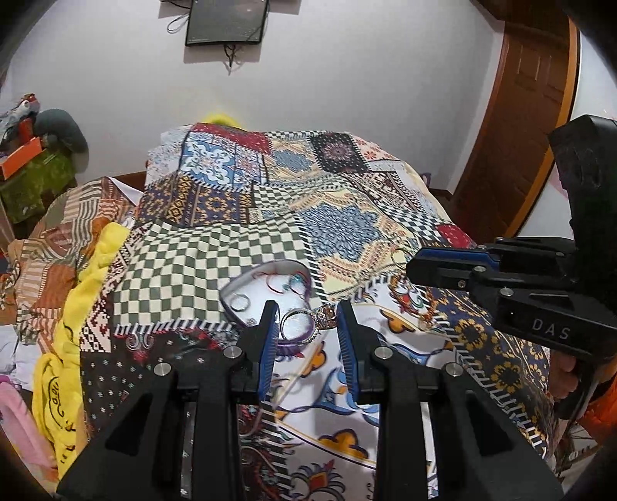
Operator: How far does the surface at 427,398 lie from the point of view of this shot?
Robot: ~0.062 meters
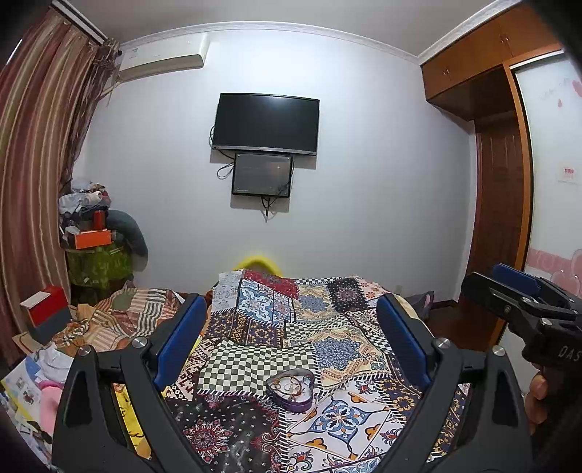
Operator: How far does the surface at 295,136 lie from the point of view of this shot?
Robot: ~1.433 meters
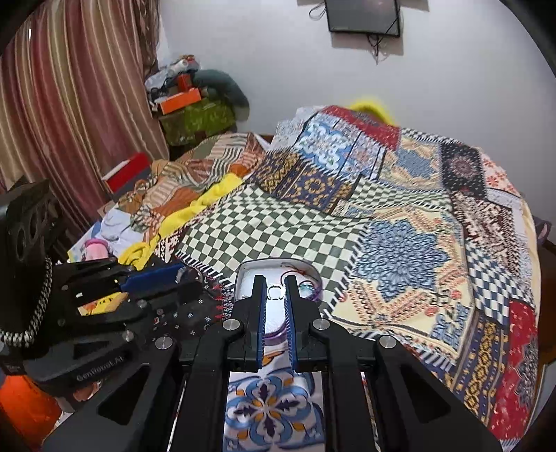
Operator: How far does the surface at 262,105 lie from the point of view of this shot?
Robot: ~1.412 meters
